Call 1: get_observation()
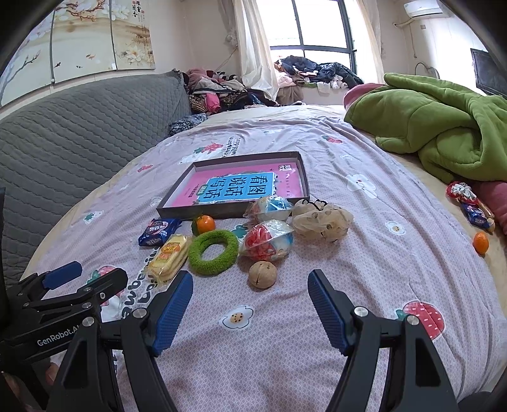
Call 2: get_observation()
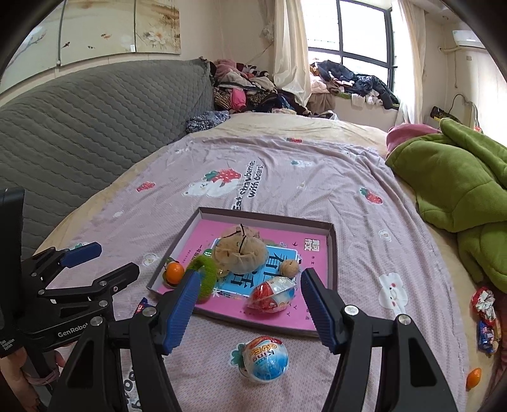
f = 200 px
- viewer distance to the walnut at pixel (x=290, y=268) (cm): 30.4
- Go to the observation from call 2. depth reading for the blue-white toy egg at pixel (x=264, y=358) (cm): 17.4
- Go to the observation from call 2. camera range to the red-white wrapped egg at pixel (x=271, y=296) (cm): 24.7
